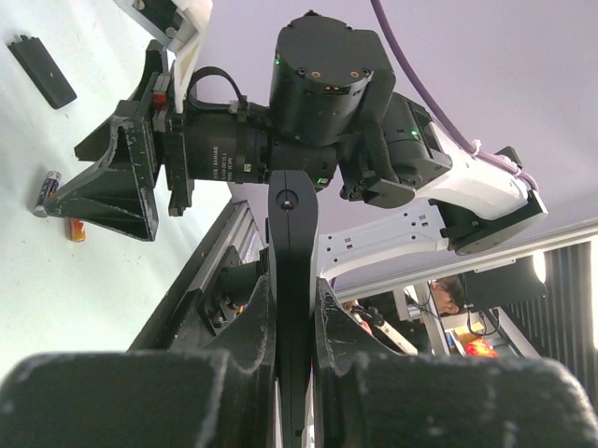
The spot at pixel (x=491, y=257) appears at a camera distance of 87.4cm.
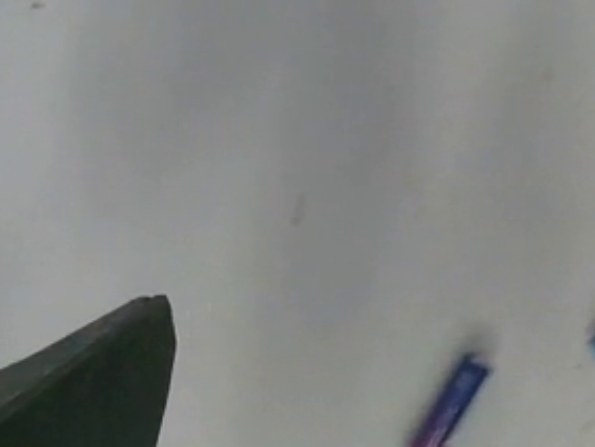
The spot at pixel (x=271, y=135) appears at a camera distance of 27.7cm.
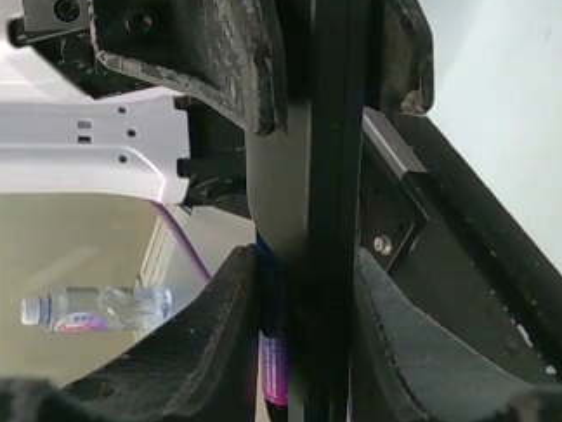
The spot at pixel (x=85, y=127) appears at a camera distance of 43.6cm.
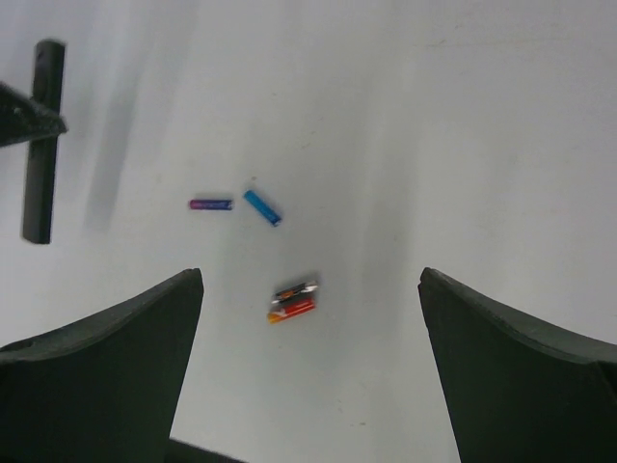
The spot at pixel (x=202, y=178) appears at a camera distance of 37.3cm.
